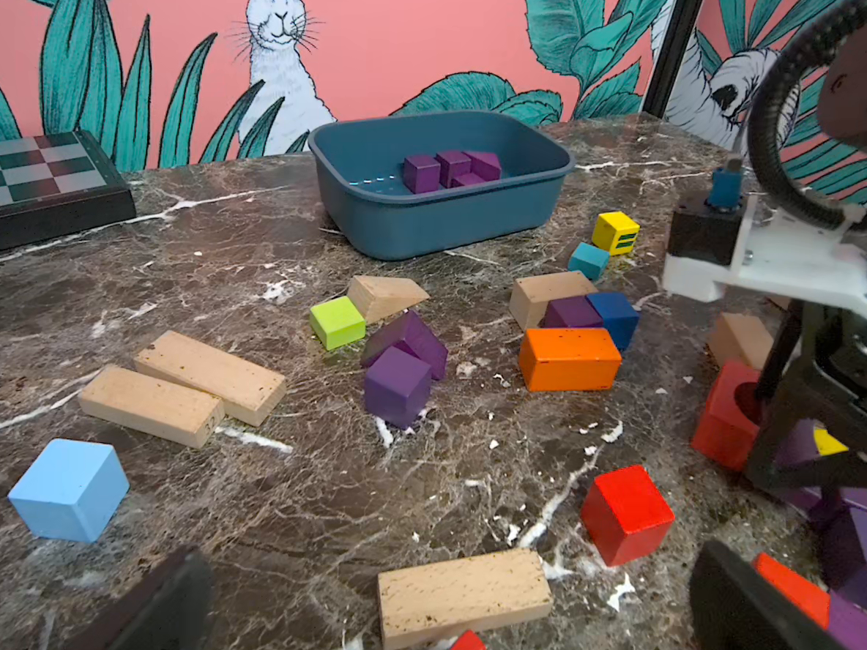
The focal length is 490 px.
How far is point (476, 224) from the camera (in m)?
0.446
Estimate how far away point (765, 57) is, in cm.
73.6
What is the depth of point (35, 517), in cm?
21.6
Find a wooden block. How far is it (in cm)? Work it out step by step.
Location: (482, 592)
Edges: (381, 613), (544, 576)
Size in the image = √((544 − 381)² + (613 − 576)²) = 167 px
Real size ≈ 7.3 cm
Depth = focal length × real size / size in the image = 490 × 7.3 / 167 = 21.4 cm
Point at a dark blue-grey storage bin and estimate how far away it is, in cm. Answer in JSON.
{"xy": [394, 223], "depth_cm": 40.5}
